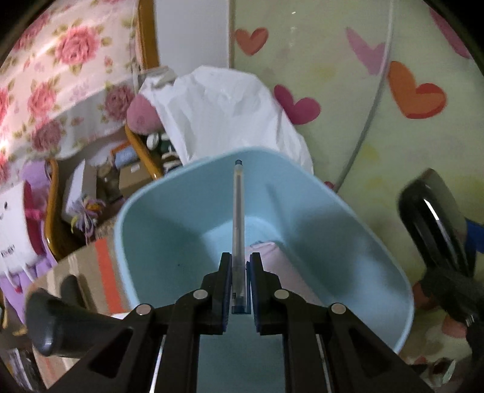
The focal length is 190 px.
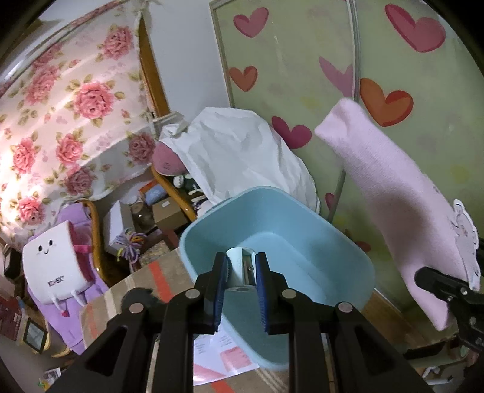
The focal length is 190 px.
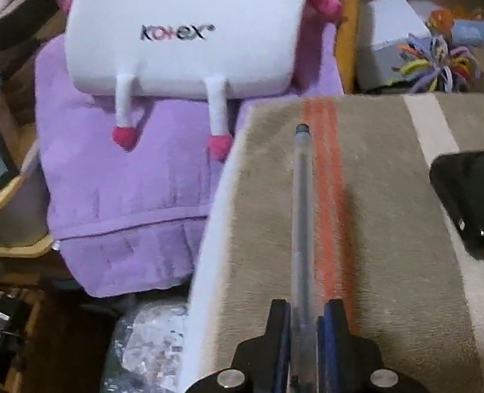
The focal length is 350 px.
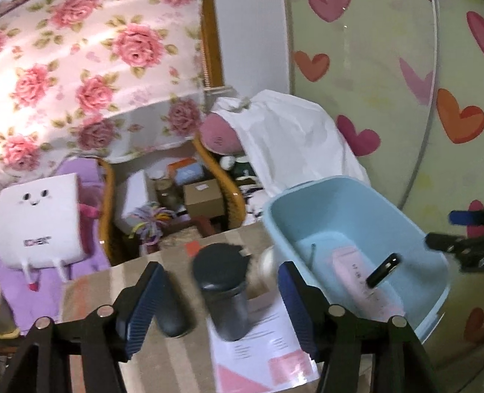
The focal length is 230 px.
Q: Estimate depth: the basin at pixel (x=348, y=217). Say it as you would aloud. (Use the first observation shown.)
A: twenty centimetres
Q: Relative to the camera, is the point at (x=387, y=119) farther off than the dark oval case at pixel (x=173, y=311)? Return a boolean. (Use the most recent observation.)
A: true
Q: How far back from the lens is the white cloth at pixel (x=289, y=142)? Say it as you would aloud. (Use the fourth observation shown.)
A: eighty-one centimetres
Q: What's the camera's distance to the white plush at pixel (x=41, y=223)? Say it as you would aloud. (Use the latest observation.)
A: fifty centimetres
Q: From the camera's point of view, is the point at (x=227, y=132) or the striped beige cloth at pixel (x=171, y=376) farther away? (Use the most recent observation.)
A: the point at (x=227, y=132)
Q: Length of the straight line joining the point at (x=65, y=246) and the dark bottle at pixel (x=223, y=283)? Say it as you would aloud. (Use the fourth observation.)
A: fifty-nine centimetres
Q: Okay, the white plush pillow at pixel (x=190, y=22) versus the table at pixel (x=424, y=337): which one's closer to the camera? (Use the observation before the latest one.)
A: the table
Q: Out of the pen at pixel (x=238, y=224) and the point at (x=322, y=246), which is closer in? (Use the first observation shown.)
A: the pen at pixel (x=238, y=224)
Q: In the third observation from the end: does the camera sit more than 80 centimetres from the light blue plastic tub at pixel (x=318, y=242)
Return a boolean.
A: false
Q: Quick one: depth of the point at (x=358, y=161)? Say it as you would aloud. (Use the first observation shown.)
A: fifty-six centimetres
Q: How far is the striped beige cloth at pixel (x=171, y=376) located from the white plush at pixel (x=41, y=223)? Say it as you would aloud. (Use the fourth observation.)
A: fifty-nine centimetres
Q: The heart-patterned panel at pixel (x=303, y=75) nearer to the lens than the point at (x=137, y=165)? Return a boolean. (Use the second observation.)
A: true
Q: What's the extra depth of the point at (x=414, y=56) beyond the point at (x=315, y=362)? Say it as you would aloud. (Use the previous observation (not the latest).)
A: thirty-nine centimetres
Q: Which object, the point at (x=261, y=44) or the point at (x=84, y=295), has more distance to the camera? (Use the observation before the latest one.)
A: the point at (x=84, y=295)
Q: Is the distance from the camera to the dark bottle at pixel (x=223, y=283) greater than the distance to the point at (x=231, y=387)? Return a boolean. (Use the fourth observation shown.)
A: false
